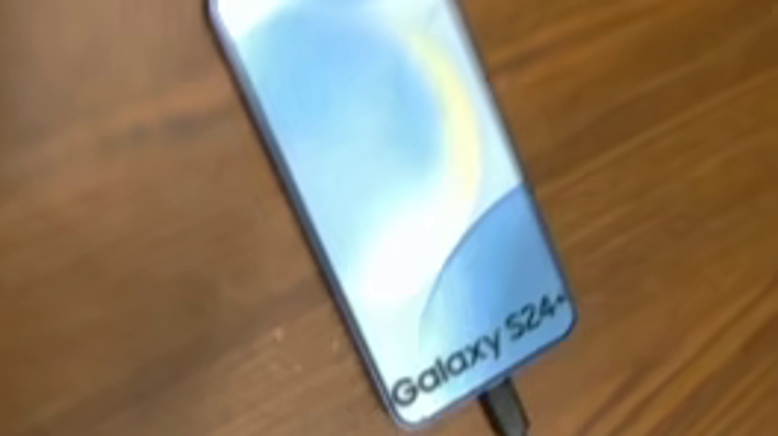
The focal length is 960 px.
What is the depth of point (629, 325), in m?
0.35
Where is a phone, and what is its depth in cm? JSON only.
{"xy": [340, 25], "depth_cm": 29.6}
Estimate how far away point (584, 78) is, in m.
0.34
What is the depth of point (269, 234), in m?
0.30
